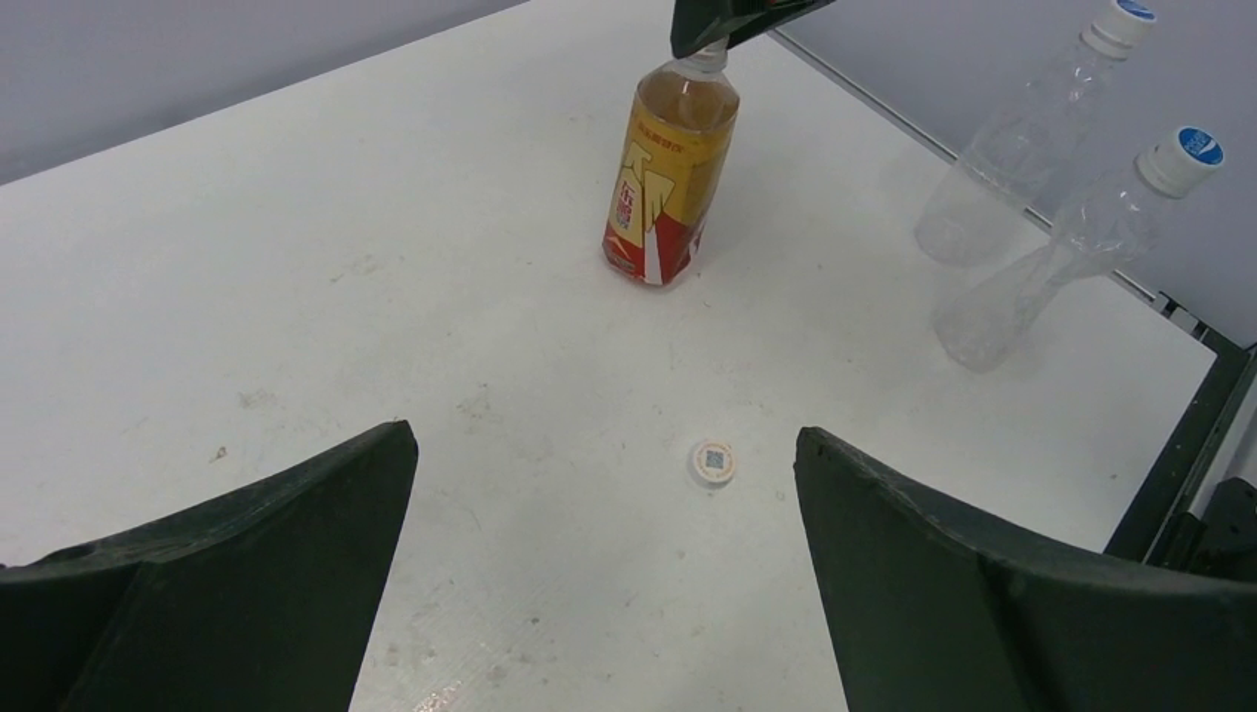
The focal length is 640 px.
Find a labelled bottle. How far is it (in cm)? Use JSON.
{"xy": [687, 100], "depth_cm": 37.3}
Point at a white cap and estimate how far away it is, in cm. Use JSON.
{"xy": [1180, 162], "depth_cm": 33.1}
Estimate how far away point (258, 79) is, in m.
0.540
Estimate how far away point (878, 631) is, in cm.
10.1
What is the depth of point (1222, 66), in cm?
50.9
